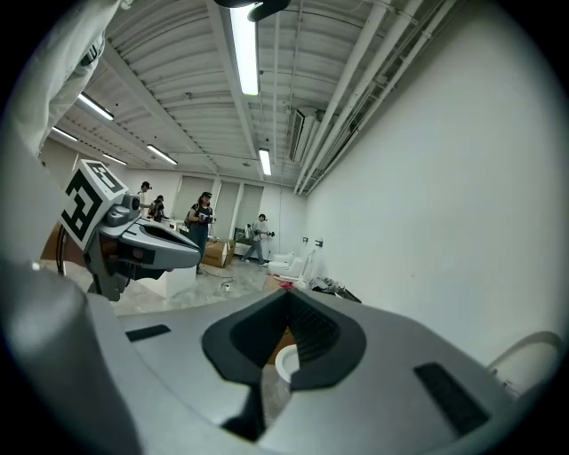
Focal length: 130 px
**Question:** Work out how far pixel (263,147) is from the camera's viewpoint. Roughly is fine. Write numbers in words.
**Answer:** Nine feet.

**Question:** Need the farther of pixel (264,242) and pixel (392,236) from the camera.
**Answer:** Pixel (264,242).

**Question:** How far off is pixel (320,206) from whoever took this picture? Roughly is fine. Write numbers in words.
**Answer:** Nine feet.

